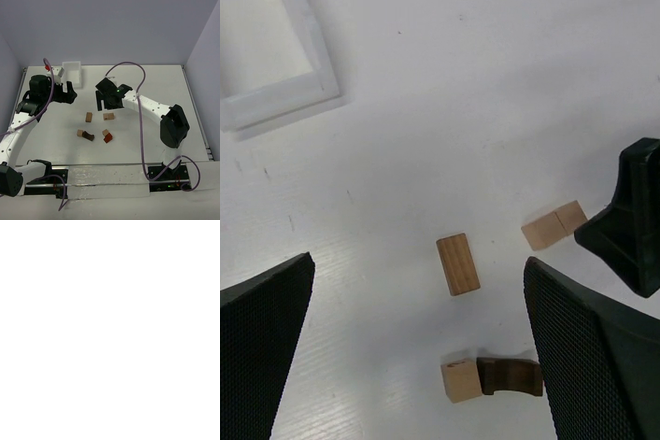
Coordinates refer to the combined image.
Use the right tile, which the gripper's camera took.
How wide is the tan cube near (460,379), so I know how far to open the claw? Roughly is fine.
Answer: 3 centimetres
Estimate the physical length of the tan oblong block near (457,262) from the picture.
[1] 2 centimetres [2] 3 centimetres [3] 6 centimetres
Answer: 3
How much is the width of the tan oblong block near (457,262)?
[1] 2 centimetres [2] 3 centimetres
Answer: 2
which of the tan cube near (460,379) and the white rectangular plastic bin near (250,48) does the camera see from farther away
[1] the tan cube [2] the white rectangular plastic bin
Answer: 2
